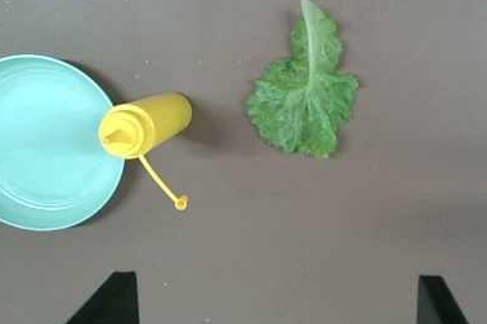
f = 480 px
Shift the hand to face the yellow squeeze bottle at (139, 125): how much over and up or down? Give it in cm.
13.1 to the left, 2.2 up
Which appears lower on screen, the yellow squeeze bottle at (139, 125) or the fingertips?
the fingertips
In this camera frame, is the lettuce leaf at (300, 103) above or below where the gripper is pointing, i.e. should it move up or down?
up
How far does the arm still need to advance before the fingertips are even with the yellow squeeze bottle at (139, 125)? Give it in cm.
23.6
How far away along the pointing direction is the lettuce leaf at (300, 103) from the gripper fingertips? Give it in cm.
36.8
